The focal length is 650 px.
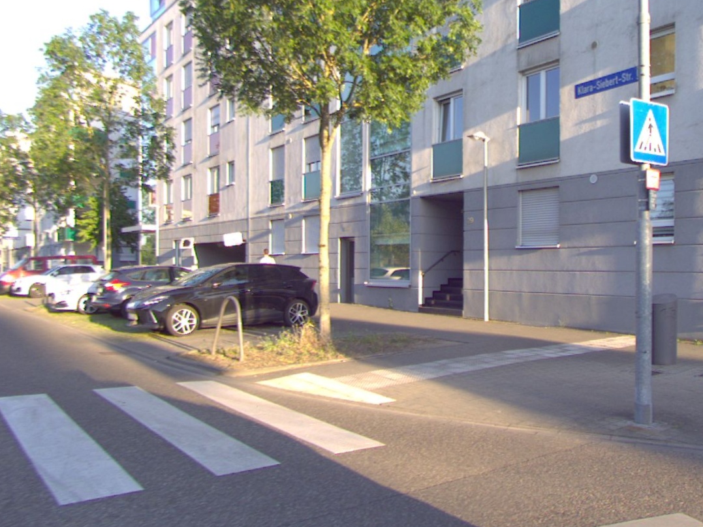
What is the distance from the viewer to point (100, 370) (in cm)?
957

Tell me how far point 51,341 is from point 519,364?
9287 millimetres

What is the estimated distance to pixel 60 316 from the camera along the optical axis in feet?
64.5

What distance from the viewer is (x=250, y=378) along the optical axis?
9.02 meters

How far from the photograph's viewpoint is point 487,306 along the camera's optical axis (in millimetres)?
15958

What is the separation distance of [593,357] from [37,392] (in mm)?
7682

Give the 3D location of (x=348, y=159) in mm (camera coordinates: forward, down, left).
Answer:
(22684, -3473, 58)

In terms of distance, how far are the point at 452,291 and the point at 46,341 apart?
10.4 m

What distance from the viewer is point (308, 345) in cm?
1074

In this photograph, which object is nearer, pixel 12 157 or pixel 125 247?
pixel 12 157

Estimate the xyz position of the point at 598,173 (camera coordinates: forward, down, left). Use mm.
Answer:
(13539, -1868, -5341)

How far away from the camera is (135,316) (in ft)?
46.4

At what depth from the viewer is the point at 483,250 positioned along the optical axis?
1651cm

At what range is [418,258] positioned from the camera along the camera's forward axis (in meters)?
18.7

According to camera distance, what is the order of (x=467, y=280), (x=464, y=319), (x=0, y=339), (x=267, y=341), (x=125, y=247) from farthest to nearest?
(x=125, y=247) > (x=467, y=280) > (x=464, y=319) > (x=0, y=339) > (x=267, y=341)

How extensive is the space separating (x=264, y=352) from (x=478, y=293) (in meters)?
7.52

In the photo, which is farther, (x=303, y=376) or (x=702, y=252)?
(x=702, y=252)

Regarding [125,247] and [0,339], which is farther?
[125,247]

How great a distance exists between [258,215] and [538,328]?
16470mm

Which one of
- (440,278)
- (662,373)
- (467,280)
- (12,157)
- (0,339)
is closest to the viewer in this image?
(662,373)

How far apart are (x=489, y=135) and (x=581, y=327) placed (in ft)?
17.4

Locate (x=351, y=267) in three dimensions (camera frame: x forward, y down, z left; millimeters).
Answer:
(22469, 125, -49)

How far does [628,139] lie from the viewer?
6.24 metres
